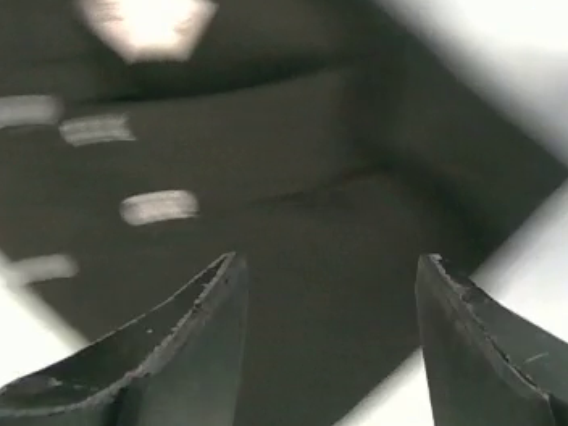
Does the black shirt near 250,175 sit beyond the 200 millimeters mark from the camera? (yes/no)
yes

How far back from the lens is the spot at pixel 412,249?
230 millimeters, roughly.

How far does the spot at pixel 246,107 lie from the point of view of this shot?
Roughly 237 millimeters from the viewpoint.

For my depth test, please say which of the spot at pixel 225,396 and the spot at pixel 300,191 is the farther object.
The spot at pixel 300,191 is the more distant one.

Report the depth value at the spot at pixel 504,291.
Looks like 225 millimeters.

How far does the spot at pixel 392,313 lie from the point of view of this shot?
The depth is 242 millimeters.

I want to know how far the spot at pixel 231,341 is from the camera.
About 133 millimeters.

